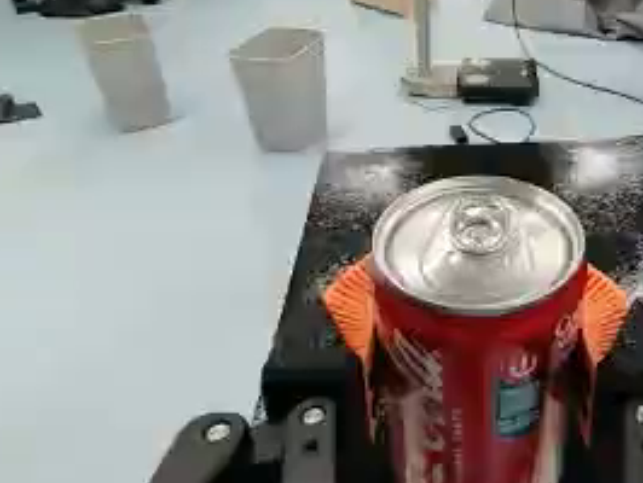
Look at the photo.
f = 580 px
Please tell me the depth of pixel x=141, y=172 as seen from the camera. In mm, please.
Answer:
I'd say 2196 mm.
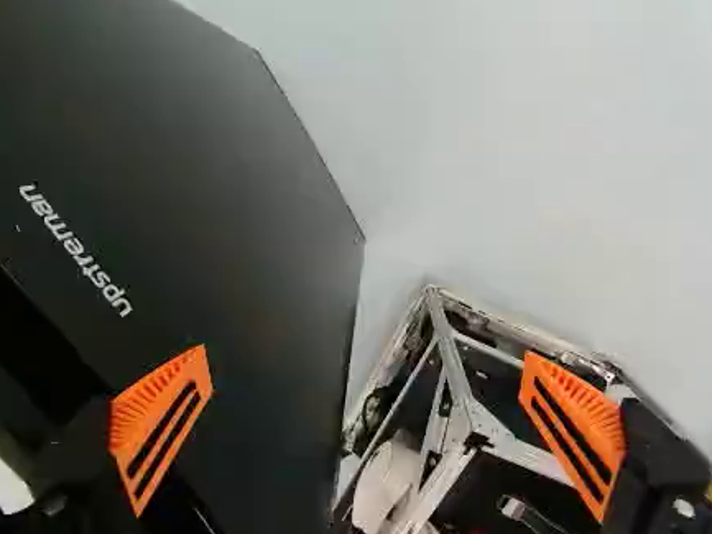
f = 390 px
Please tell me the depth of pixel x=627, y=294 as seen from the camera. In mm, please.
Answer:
I'd say 945 mm.
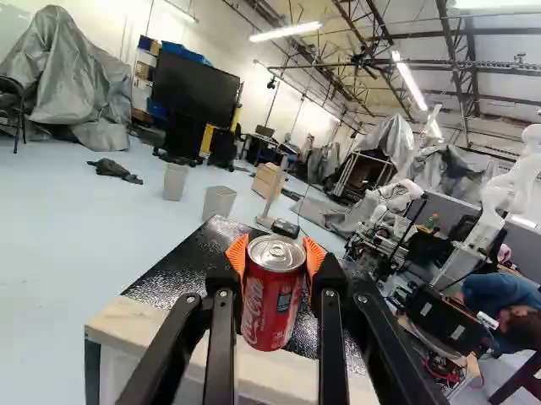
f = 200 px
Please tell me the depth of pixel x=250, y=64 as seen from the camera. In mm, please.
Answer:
I'd say 6046 mm.
